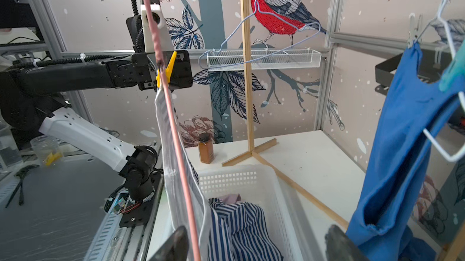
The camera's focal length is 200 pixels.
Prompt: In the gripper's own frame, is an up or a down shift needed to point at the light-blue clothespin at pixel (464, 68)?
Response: up

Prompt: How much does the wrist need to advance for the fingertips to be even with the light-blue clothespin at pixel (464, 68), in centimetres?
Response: about 12.5 centimetres

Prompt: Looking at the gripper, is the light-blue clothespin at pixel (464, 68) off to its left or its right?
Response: right

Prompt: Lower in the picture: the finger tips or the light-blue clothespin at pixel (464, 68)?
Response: the finger tips

